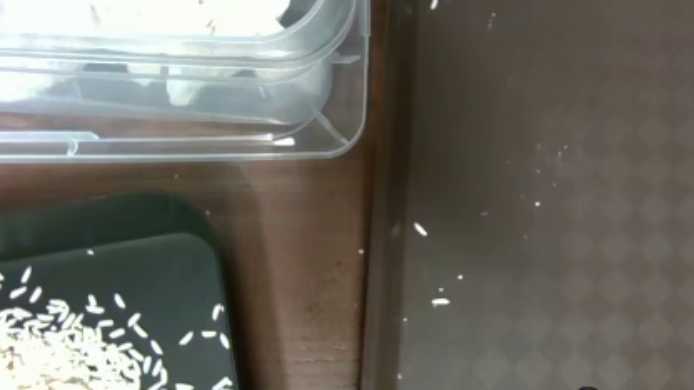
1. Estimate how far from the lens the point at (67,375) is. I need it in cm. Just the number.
21
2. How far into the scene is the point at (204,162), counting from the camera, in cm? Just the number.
23
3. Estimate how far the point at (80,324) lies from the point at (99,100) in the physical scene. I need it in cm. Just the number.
9
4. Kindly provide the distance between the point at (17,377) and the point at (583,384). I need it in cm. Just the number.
22
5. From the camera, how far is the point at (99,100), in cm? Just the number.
23
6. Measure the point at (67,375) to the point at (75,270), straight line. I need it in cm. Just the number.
4
